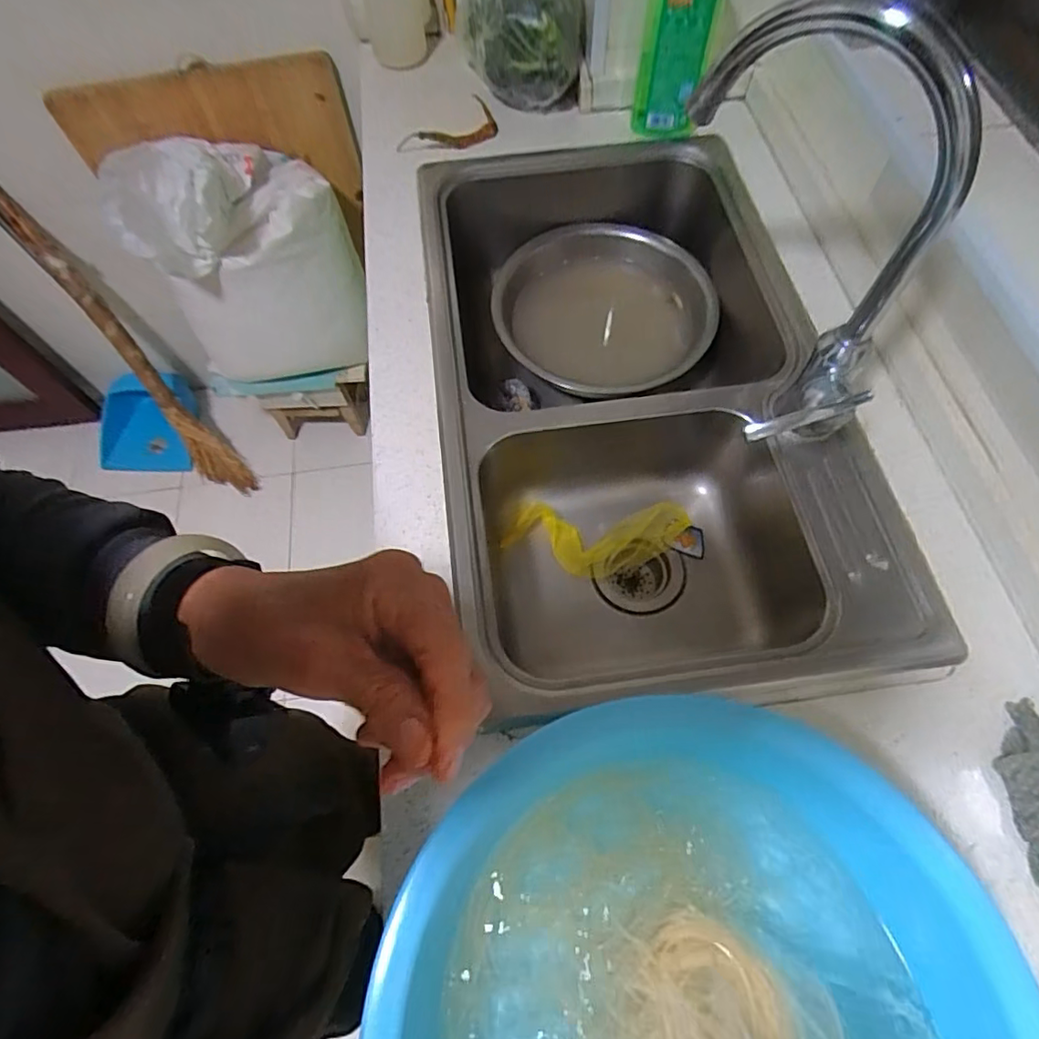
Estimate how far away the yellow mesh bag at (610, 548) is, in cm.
70.6
